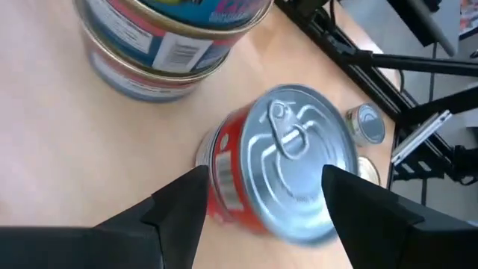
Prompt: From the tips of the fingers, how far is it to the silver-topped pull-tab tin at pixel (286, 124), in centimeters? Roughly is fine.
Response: ~3 cm

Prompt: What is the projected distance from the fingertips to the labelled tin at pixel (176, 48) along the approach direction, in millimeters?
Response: ~12 mm

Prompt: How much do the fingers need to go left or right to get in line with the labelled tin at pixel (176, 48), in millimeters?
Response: left: 37 mm

